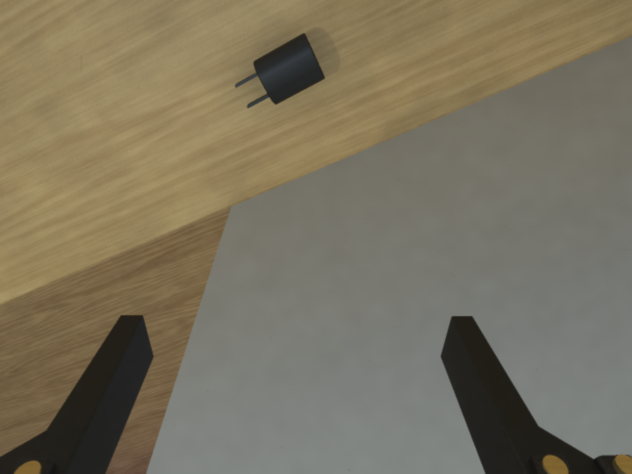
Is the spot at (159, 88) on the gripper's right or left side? Left.
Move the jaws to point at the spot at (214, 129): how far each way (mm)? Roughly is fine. 53 mm left / 19 mm up.
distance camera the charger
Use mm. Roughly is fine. 213 mm.
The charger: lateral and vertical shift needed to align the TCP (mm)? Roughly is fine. 7 mm left / 56 mm up.
